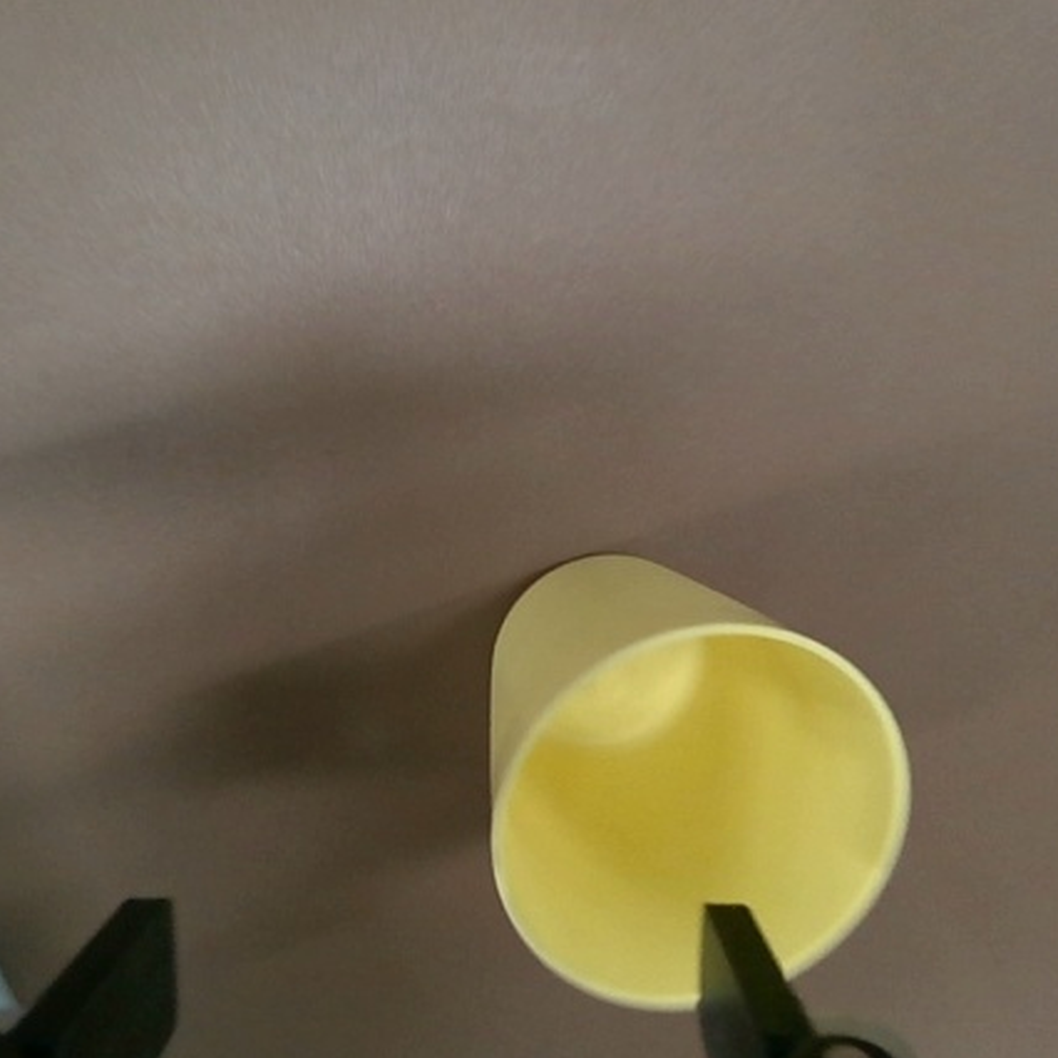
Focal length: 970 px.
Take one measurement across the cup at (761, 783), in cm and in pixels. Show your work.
Real size ≈ 7.6 cm
Endpoints: (492, 783), (907, 783)
Size in pixels = 907 − 492 = 415 px
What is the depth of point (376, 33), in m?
0.202
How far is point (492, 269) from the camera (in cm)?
21.9
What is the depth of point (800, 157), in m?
0.222
